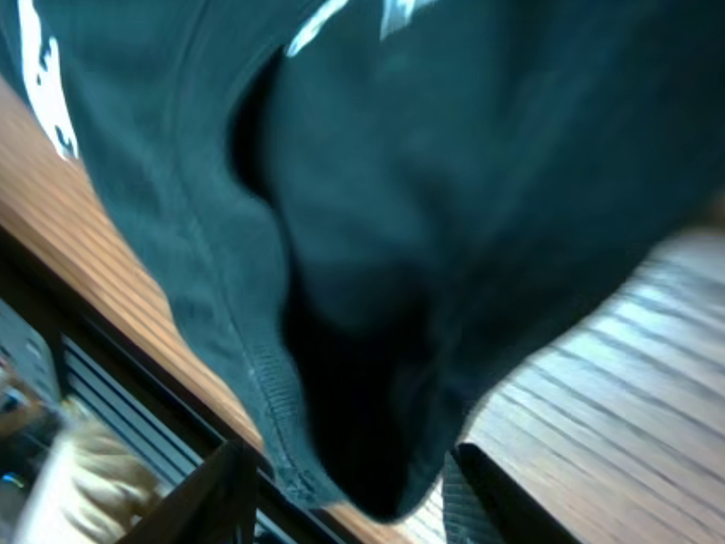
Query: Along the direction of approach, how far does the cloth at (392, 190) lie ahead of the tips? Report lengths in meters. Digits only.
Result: 0.020
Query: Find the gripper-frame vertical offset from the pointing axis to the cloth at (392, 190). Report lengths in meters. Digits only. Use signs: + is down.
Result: -0.044
